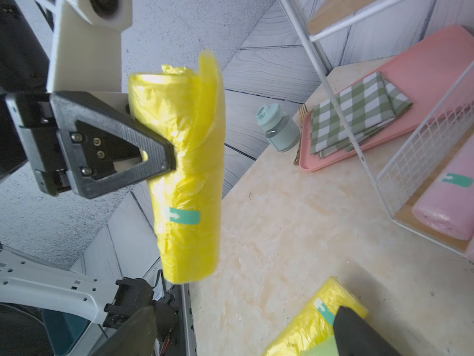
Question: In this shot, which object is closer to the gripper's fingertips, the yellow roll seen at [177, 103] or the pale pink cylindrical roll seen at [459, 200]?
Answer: the yellow roll

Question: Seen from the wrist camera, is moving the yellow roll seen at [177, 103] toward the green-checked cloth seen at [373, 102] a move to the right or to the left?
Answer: right

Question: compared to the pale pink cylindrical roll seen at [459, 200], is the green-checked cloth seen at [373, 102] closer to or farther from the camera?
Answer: farther

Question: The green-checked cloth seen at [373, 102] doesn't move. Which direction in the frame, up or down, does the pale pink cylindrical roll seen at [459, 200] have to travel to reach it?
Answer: up

